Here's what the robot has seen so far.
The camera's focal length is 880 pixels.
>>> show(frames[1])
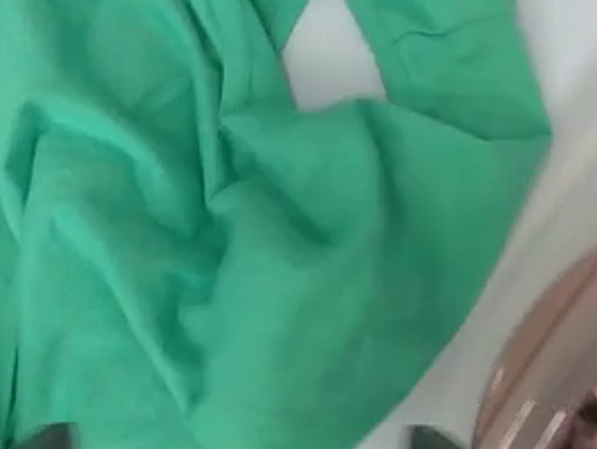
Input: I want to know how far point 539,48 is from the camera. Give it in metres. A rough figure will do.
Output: 0.32
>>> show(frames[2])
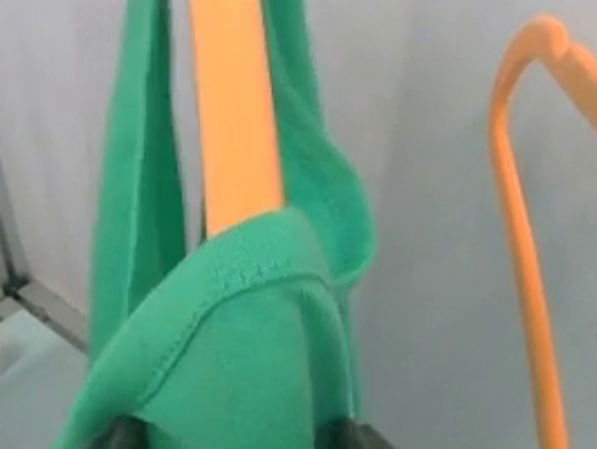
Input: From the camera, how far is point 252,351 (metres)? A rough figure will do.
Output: 0.13
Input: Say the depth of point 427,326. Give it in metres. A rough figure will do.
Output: 0.47
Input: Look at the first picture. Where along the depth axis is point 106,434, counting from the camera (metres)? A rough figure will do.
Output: 0.31
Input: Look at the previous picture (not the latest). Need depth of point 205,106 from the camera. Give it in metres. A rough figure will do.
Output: 0.32
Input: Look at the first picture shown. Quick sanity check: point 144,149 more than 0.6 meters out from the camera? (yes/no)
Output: No.
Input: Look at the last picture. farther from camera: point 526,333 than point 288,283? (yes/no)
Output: Yes.
